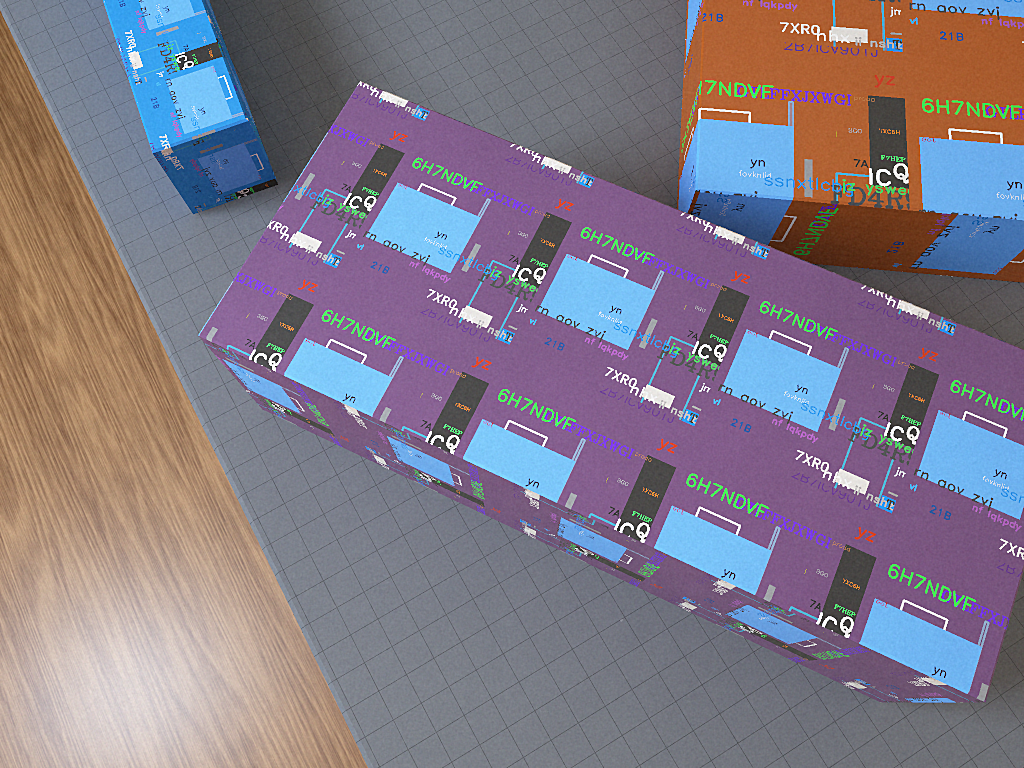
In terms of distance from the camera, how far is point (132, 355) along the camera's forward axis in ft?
3.673

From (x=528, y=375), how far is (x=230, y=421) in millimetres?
140

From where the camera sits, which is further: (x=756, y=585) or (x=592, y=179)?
(x=592, y=179)

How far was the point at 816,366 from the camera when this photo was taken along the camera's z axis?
280 millimetres

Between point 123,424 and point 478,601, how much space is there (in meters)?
0.883

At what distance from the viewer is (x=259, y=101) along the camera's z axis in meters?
0.406

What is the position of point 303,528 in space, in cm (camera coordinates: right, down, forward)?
(-7.9, 5.4, 34.3)

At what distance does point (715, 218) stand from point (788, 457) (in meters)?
0.117

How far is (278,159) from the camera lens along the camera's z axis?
396 millimetres

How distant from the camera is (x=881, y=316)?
0.285m

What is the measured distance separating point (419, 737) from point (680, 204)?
0.229 meters

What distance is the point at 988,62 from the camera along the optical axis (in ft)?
1.153

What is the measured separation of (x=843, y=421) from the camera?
0.274 m

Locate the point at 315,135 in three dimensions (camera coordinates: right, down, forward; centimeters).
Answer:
(-8.7, -10.9, 40.0)

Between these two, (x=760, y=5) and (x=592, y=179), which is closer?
(x=592, y=179)

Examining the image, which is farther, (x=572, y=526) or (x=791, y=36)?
(x=791, y=36)

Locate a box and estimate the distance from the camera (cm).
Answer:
(646, 396), 27.7 cm

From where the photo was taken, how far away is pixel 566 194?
30.1 centimetres
